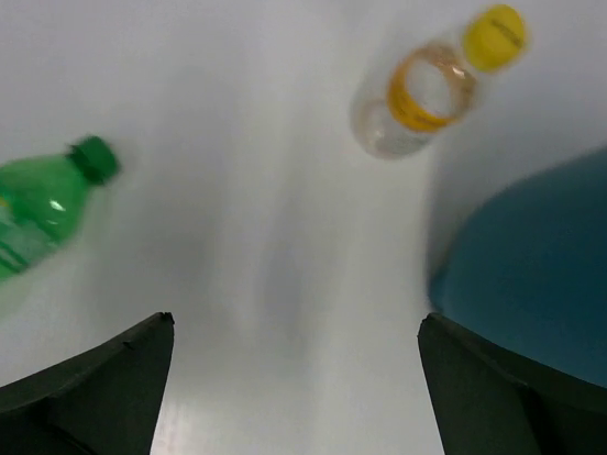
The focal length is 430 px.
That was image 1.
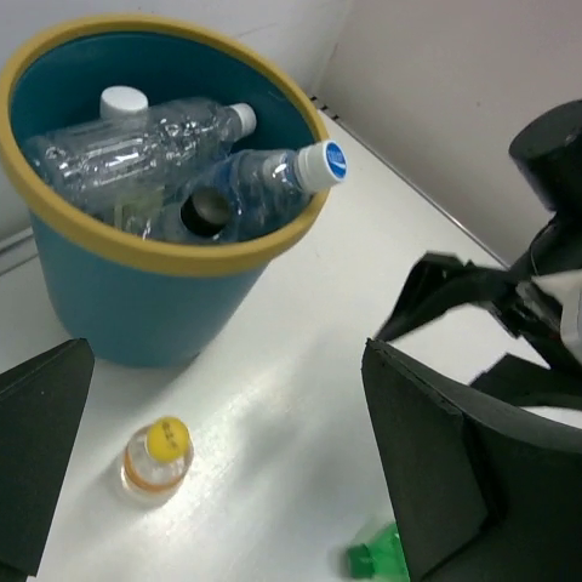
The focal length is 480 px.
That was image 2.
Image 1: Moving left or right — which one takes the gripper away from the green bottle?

Right.

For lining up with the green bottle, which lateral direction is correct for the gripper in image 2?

Right.

